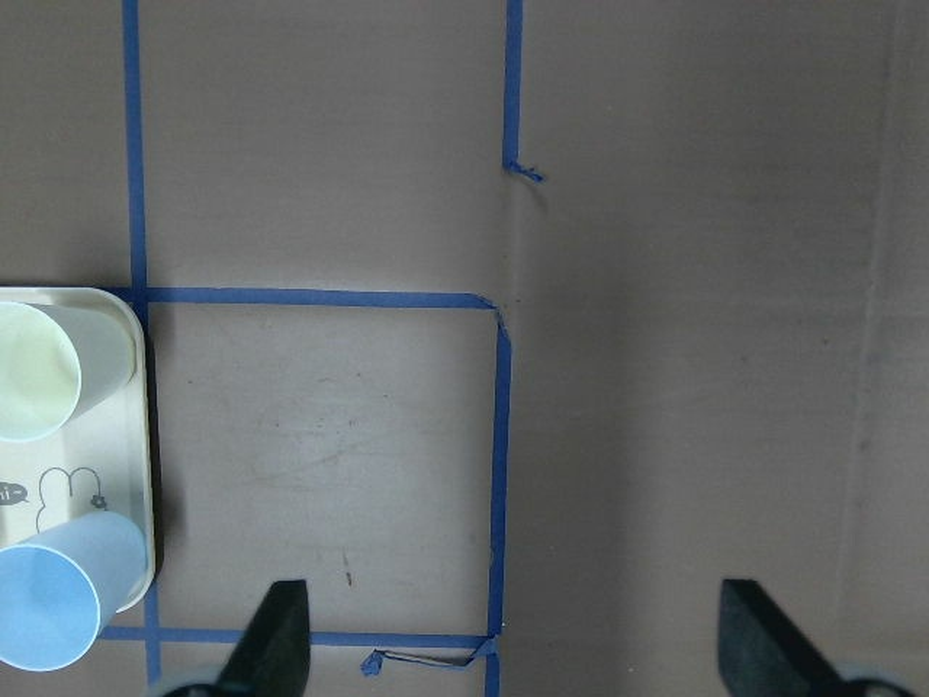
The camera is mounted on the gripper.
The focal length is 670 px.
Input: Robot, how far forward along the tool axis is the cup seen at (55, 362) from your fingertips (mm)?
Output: 290 mm along the approach axis.
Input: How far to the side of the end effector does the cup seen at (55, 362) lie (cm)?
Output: Just about 29.0 cm left.
